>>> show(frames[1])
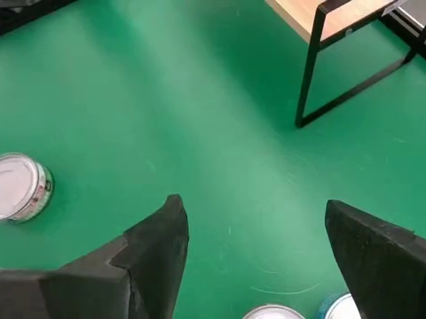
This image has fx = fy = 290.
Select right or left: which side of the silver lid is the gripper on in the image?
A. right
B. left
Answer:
A
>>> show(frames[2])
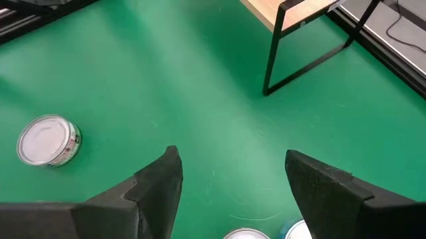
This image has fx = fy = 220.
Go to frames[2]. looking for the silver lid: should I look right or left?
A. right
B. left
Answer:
B
